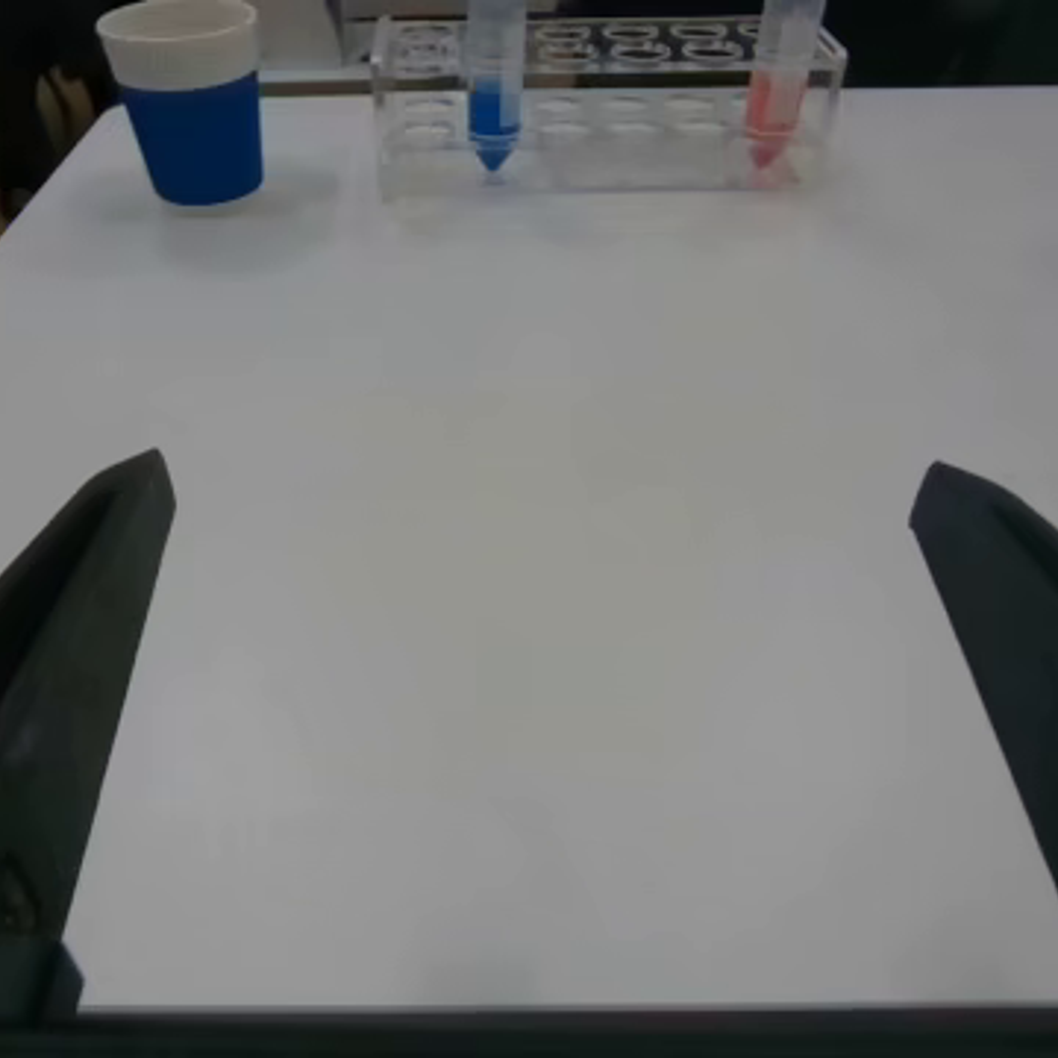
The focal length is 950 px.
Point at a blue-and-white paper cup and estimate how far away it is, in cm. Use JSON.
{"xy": [204, 136], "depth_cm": 47.2}
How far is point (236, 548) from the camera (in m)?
0.32
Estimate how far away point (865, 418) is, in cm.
36.6
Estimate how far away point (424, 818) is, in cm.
24.5
